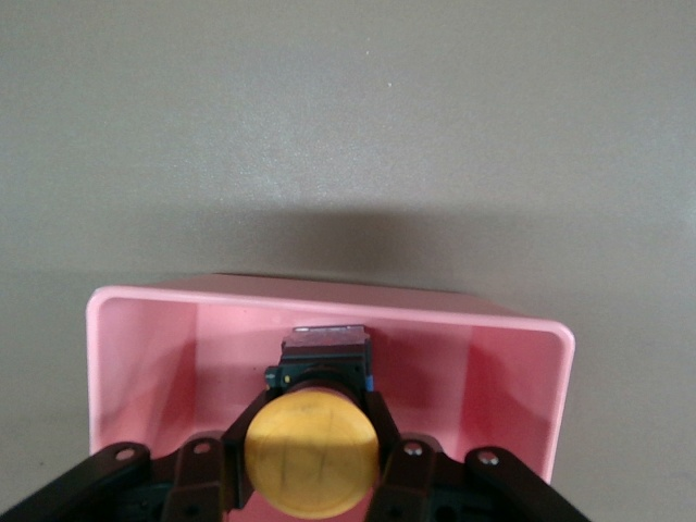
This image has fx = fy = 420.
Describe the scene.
A pink rectangular bin sits on a plain grey surface. Black gripper parts reach in from the bottom edge, with a round yellow object between them, in front of the bin. A small dark device with a shiny top is just behind the yellow object.
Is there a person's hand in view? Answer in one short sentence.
No, there is no hand in view.
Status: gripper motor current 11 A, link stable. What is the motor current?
11 A
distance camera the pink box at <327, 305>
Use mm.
123 millimeters
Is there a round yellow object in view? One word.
Yes
